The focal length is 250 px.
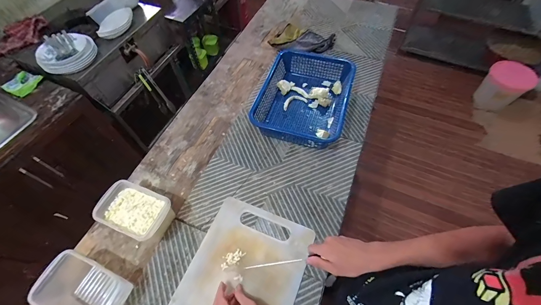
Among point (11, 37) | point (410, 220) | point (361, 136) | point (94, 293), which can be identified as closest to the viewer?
point (94, 293)

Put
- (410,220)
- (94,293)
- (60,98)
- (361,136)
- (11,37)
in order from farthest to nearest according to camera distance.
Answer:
(410,220) > (11,37) > (60,98) > (361,136) > (94,293)

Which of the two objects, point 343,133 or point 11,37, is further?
point 11,37

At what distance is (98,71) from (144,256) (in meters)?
0.951

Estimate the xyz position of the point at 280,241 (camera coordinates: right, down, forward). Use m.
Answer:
(0.025, 0.216, 0.606)

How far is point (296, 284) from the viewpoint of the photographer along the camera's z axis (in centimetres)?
56.3

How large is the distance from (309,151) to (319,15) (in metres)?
0.722

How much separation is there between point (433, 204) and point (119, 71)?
2.033m

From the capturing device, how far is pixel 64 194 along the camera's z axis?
1164 mm

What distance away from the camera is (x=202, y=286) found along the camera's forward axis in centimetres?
56.1

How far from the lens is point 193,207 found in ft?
2.165

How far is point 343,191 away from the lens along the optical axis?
669mm

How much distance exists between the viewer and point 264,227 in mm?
626

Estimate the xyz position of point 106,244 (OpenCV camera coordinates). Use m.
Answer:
(-0.412, 0.231, 0.627)

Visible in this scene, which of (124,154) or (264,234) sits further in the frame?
(124,154)

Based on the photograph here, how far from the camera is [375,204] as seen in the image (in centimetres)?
163.6

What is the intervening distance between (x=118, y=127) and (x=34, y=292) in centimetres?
92.1

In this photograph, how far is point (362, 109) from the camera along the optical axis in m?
0.833

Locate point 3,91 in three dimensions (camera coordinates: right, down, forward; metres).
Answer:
(-1.110, -0.252, 1.037)

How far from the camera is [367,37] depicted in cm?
99.2

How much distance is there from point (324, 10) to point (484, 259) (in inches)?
41.20

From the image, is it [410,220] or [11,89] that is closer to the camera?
[11,89]

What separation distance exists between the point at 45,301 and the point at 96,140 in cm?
85.5
